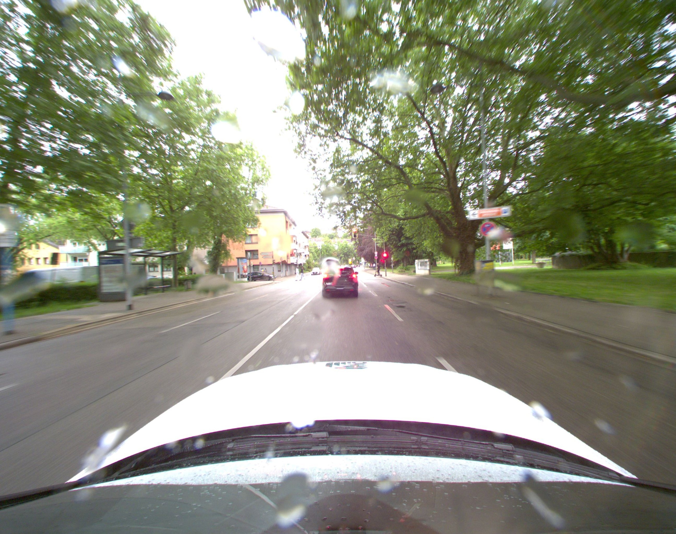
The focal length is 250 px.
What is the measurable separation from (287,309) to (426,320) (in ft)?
15.6

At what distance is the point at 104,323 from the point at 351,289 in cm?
924

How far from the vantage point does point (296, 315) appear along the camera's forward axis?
7.91 metres

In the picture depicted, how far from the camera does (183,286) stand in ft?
74.7

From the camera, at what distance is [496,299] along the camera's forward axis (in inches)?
380

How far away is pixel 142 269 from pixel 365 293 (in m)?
14.2

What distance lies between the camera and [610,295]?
26.6 feet

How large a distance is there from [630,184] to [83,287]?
96.5 feet

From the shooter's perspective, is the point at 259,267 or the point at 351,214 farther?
the point at 259,267

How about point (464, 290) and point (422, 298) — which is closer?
point (422, 298)

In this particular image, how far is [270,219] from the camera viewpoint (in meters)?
45.4

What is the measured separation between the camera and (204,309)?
10681 mm

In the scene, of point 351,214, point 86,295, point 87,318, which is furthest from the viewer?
point 351,214

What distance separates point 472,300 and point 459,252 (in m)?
11.7

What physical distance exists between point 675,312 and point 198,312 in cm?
1418

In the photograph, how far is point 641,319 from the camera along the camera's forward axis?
18.9 feet

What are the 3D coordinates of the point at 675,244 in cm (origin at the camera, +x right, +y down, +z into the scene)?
(2698, -166, 2048)

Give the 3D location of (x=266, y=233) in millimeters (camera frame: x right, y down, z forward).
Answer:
(-13626, -5718, 45327)

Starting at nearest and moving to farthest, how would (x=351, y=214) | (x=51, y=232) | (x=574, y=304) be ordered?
(x=574, y=304)
(x=351, y=214)
(x=51, y=232)

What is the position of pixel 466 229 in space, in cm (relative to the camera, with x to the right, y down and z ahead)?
(1013, -290, 2062)

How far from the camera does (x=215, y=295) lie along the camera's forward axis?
1578 cm

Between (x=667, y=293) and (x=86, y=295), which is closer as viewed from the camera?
(x=667, y=293)

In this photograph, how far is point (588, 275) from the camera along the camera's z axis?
16.1 metres
